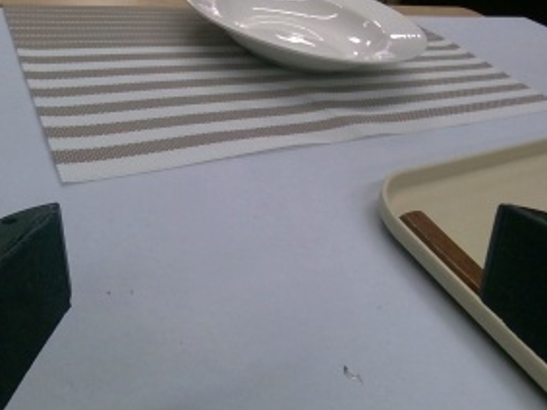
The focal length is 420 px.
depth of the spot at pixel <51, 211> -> 8.0 centimetres
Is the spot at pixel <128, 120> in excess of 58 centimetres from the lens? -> nope
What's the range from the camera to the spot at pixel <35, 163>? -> 19.8 centimetres
